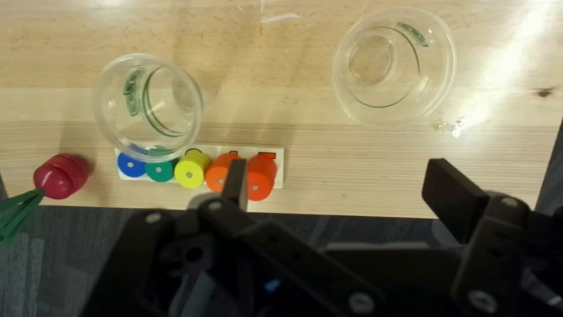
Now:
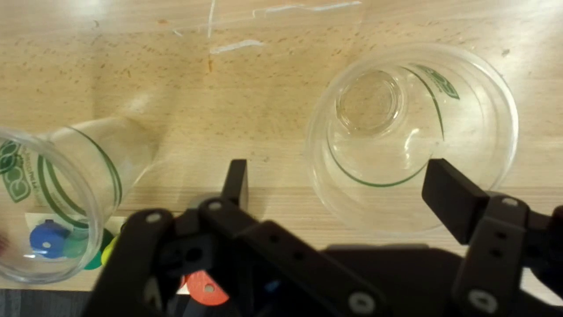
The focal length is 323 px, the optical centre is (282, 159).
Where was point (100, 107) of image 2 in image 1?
[178, 61]
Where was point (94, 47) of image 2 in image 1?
[179, 16]
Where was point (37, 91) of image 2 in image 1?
[133, 48]
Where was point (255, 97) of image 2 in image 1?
[291, 55]
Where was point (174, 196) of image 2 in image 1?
[226, 130]
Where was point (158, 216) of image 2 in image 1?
on the gripper
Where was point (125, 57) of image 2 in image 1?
[200, 24]
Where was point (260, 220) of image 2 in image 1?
[289, 150]
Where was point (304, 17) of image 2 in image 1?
out of view
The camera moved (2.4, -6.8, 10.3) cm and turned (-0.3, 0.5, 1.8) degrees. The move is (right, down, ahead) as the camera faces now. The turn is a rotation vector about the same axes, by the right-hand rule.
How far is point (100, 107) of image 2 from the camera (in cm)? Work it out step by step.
Same point in image 1: (178, 61)
Lens distortion: small
Corrected for the turn = (178, 61) rotated by (0.3, -0.5, -1.8) degrees = (172, 62)
Parallax in x = 172 - 100 = 72 px
Pixels from centre = 172 - 282 = -110 px
Depth = (focal length · move right - pixels from centre · move ahead) / parallax = (323 · 2.4 - (-110) · 10.3) / 72 = (775.2 - (-1133)) / 72 = 1908.2 / 72 = 26.5 cm
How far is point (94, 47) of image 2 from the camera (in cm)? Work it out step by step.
Same point in image 1: (179, 16)
Lens distortion: small
Corrected for the turn = (179, 16) rotated by (0.3, -0.5, -1.8) degrees = (171, 17)
Parallax in x = 171 - 94 = 77 px
Pixels from centre = 171 - 282 = -111 px
Depth = (focal length · move right - pixels from centre · move ahead) / parallax = (323 · 2.4 - (-111) · 10.3) / 77 = (775.2 - (-1143.3)) / 77 = 1918.5 / 77 = 24.9 cm
